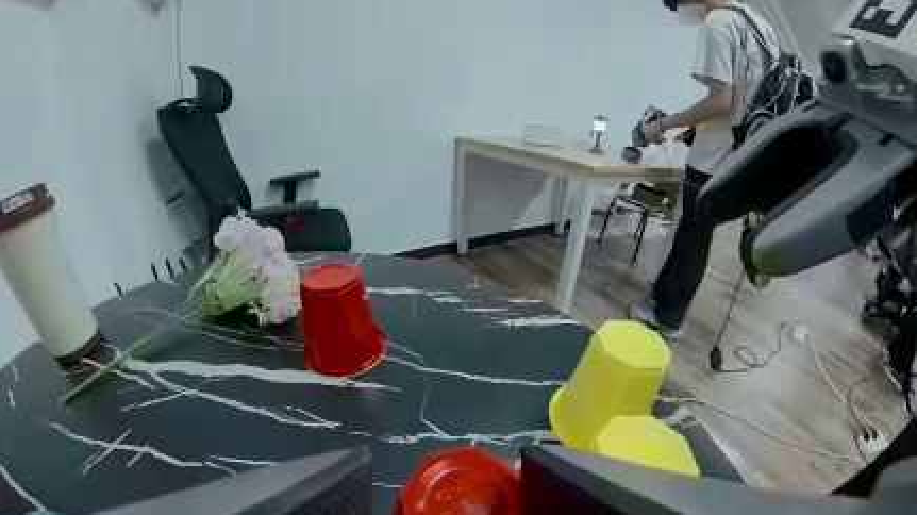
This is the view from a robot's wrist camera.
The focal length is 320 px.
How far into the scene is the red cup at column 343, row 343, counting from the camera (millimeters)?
Maybe 246mm.

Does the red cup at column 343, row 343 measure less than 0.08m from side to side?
yes

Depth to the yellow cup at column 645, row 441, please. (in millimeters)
The yellow cup at column 645, row 441 sits about 119mm away.

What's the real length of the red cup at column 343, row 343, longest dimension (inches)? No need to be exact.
It comes to about 4in.

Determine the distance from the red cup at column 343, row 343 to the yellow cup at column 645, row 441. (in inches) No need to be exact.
~8in

